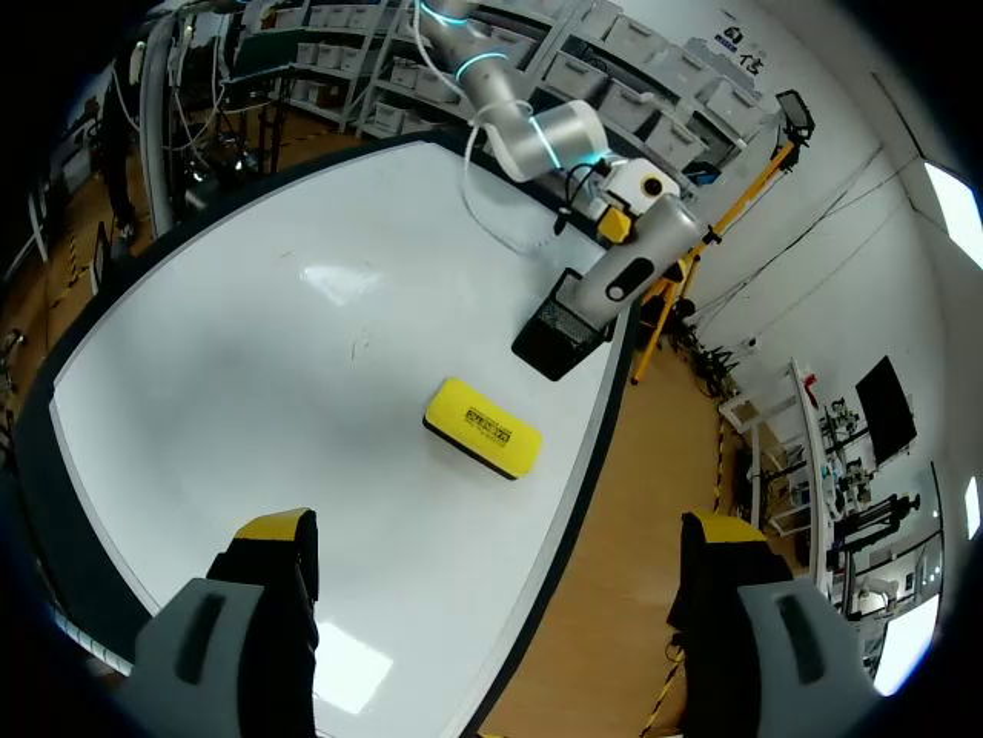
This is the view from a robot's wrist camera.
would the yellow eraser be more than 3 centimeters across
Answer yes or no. Yes
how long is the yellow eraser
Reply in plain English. The longest visible dimension of the yellow eraser is 11.1 centimeters.
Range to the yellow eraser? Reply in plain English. The estimated depth of the yellow eraser from the camera is 29.5 centimeters.
